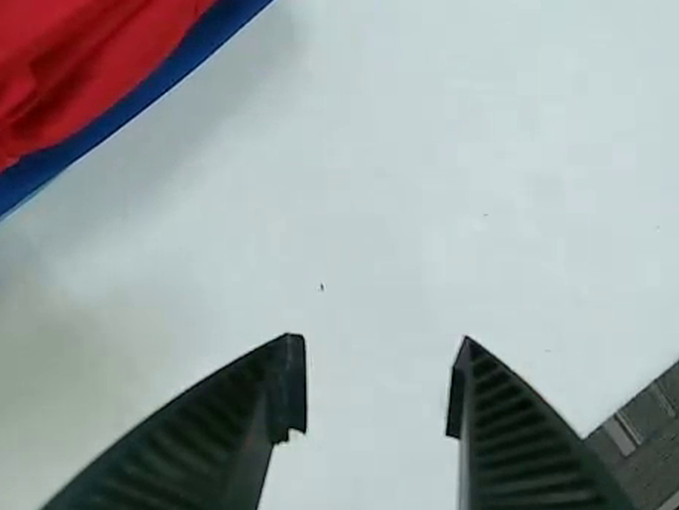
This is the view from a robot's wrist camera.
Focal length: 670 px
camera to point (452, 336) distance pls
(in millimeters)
223 millimetres
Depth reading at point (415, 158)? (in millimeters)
213 millimetres
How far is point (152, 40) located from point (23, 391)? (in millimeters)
117 millimetres
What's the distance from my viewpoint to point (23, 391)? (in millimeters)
206 millimetres
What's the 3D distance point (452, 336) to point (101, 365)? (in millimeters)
113 millimetres
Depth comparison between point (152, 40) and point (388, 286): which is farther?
Point (388, 286)
